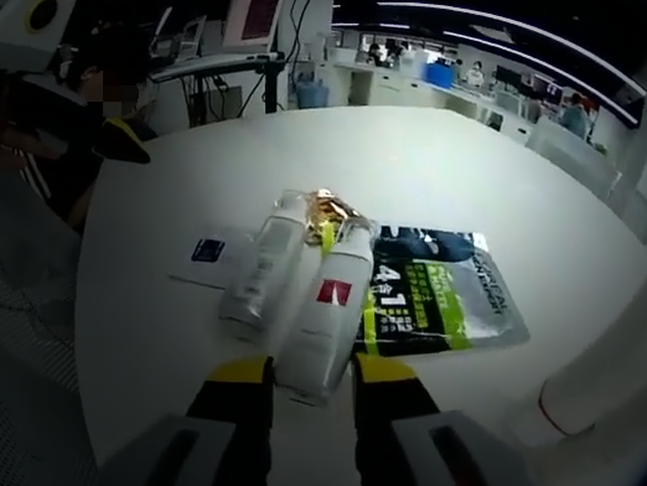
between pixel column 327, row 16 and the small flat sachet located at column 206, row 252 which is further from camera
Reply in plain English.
That would be pixel column 327, row 16.
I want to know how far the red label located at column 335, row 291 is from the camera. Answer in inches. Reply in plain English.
Approximately 5 inches.
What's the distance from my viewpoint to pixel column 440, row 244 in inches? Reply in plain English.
Roughly 8 inches.
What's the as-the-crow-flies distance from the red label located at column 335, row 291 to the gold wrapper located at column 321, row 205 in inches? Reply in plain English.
Around 5 inches, point to point.
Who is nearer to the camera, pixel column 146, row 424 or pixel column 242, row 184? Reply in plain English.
Pixel column 146, row 424 is closer.
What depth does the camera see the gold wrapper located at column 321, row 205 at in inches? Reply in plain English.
I'd estimate 10 inches.
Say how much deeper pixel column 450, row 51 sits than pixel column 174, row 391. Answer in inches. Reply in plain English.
141 inches farther.
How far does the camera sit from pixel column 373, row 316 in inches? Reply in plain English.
6 inches or so.
